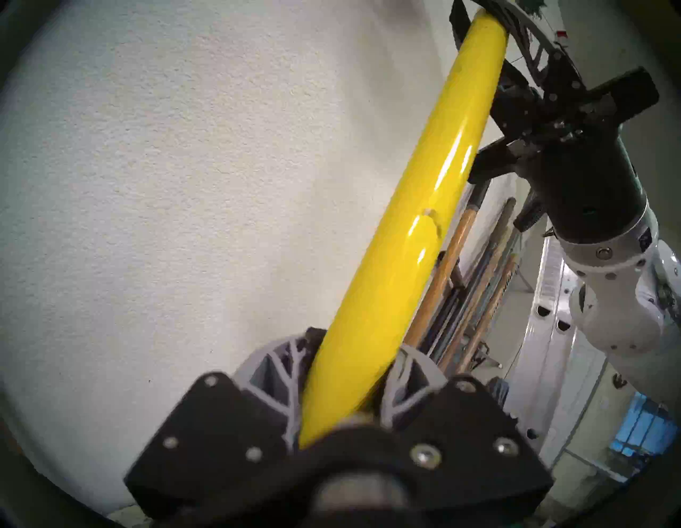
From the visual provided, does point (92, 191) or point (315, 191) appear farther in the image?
point (315, 191)

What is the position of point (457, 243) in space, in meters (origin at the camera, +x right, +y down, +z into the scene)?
(0.310, -0.050, 0.661)

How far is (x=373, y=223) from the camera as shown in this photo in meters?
0.484

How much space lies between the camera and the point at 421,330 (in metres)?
0.625

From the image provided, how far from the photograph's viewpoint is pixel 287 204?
0.351 metres

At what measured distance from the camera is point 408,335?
628mm

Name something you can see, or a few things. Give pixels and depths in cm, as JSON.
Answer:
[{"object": "pole", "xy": [423, 206], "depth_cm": 9.9}]

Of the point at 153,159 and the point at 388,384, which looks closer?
the point at 388,384

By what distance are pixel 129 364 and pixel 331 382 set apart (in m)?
0.317

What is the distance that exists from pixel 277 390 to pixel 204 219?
0.835 ft

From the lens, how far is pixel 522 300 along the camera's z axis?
252.6 centimetres

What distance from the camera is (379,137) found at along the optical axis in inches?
16.69

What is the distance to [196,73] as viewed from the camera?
0.743ft

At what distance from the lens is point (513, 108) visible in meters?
0.138

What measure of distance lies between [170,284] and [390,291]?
0.283 metres

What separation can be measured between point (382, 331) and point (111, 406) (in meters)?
0.381

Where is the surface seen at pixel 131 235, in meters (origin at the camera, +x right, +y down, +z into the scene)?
(-0.212, -0.027, 0.238)
